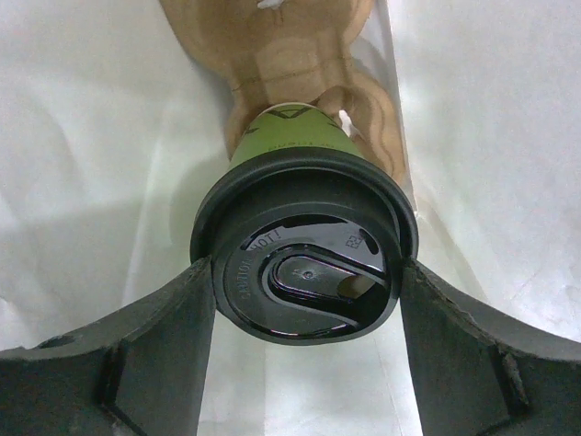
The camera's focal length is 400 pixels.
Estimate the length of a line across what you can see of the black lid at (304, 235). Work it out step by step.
Actual size ≈ 7.7 cm
Endpoints: (263, 339), (339, 152)
Size in the image = √((339 − 263)² + (339 − 152)²) = 202 px
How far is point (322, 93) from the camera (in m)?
0.213
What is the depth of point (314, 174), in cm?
13.4
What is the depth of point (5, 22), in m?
0.193
